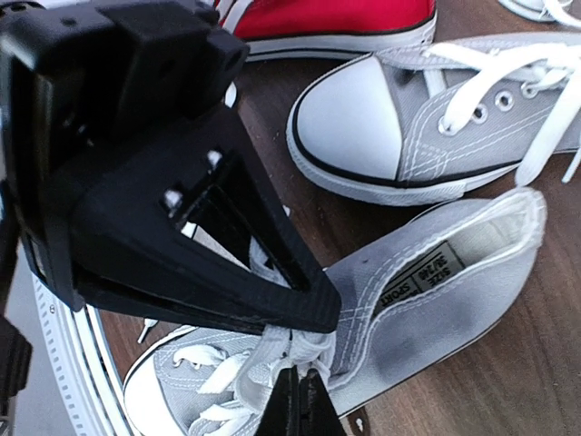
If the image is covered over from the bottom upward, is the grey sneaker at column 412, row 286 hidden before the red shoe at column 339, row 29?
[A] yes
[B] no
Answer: [A]
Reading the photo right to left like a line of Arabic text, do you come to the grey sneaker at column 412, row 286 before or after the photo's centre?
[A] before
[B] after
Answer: [A]
